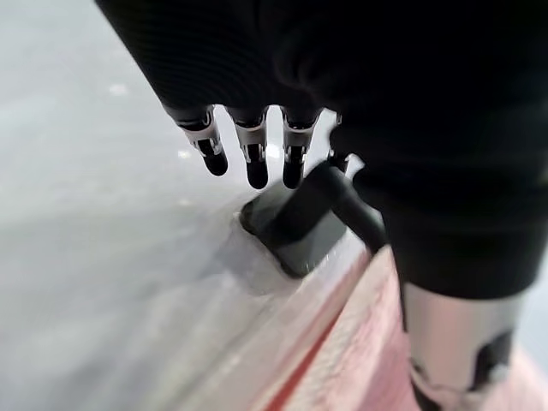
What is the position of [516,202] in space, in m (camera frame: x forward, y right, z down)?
(0.049, 0.043, -0.003)

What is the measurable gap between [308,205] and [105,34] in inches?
10.40

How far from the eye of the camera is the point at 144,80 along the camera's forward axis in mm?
249

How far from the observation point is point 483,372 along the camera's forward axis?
0.070 meters

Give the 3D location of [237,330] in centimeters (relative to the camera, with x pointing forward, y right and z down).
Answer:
(19.2, -3.1, 7.9)

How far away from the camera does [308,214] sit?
0.185m

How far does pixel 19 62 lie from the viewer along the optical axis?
213 millimetres

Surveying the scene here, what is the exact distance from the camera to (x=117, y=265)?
181 millimetres

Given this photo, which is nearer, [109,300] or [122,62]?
[109,300]

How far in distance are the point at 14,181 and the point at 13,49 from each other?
0.129 meters

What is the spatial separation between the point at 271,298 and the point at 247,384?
0.059 m

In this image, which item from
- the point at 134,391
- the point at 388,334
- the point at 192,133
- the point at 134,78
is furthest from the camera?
the point at 134,78

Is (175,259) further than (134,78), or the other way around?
(134,78)

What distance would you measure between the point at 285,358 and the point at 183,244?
0.368 feet

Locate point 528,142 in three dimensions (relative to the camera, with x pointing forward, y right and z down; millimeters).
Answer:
(46, 43, -14)

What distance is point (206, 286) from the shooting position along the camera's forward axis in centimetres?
19.6

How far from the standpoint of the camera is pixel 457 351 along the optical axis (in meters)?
0.069

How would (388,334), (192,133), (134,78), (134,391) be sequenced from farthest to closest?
(134,78)
(388,334)
(134,391)
(192,133)

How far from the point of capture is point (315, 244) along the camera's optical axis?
21.1cm

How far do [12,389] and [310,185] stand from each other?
0.202 metres

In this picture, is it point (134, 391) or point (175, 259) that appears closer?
point (134, 391)

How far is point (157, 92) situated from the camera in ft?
0.280

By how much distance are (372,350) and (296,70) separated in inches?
7.61
